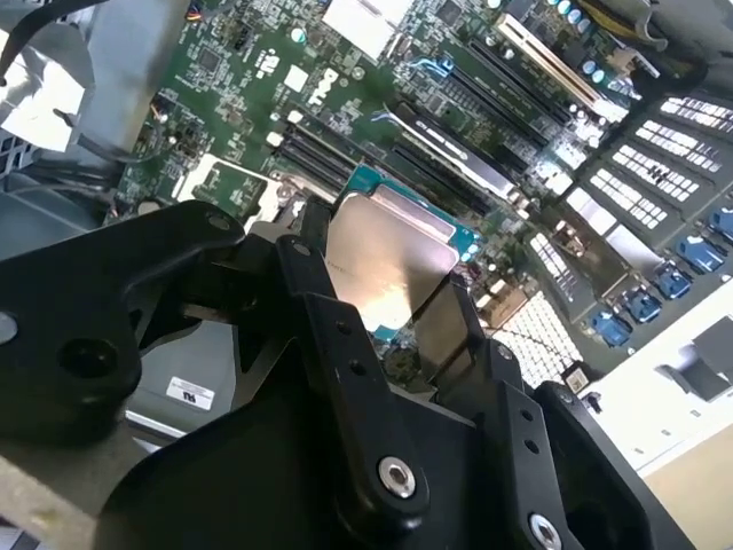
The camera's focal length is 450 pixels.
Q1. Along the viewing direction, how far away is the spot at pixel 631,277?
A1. 26.0 centimetres.

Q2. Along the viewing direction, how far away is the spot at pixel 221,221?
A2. 10.6 centimetres.

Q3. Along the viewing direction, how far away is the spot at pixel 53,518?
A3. 5.3 centimetres.

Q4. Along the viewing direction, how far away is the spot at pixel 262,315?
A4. 10.4 centimetres.

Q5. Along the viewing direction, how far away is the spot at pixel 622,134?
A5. 32.3 centimetres.

